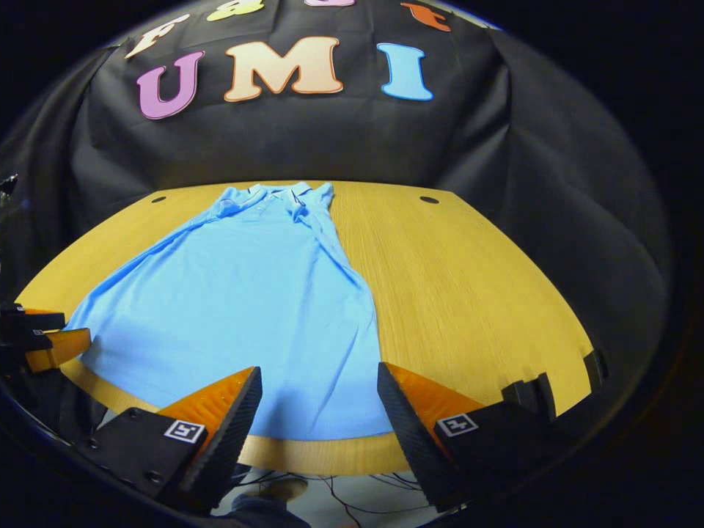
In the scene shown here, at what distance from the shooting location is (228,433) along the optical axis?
0.204 ft

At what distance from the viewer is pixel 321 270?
304mm

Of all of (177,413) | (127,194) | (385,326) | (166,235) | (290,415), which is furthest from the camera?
(127,194)

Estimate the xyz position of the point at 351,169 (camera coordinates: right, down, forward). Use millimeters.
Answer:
(7, -346, 698)

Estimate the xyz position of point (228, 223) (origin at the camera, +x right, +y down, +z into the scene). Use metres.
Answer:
(-0.241, -0.094, 0.409)

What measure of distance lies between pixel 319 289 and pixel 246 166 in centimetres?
62.5

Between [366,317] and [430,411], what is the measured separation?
0.155 metres

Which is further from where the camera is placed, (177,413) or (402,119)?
(402,119)

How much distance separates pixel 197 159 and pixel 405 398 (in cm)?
86.3

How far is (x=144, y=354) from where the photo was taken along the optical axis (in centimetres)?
15.2

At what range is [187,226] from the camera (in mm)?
371

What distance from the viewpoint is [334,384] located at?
17.1cm

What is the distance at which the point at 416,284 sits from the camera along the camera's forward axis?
29.2 cm

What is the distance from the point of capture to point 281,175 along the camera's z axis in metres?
0.690

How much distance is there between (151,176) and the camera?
54.4 cm

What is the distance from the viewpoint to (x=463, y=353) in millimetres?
203

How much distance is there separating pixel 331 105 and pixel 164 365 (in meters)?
0.772

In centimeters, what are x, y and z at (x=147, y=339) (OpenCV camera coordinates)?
(-22.0, 9.5, 16.8)

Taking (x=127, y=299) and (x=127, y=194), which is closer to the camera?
(x=127, y=299)

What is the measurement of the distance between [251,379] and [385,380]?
0.084 metres

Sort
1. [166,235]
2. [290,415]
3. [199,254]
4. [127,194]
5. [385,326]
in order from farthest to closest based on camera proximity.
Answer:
[127,194] → [166,235] → [199,254] → [385,326] → [290,415]

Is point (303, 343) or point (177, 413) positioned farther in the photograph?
point (303, 343)

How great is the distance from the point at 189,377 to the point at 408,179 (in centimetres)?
81.4
